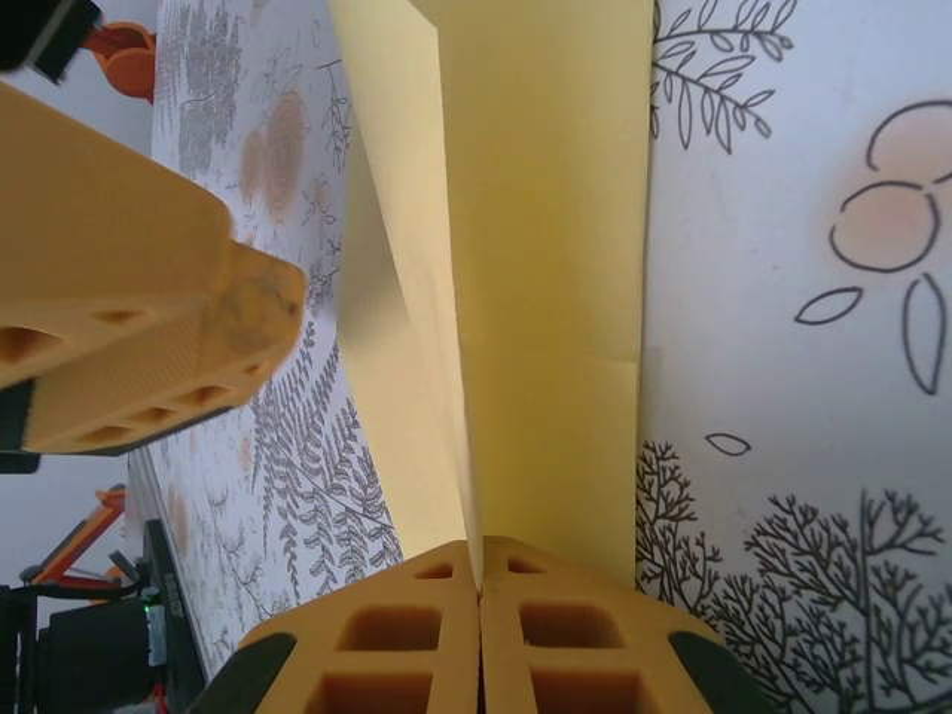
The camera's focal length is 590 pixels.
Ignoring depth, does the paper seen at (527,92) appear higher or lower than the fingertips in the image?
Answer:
The paper seen at (527,92) is higher in the image.
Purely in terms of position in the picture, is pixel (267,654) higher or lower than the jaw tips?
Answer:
Pixel (267,654) is lower in the picture.
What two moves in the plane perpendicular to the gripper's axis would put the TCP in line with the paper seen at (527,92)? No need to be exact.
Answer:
It's 1 cm to the right and 7 cm up in the gripper's frame.
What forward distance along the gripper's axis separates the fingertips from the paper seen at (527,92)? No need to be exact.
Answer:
It's 3 cm.
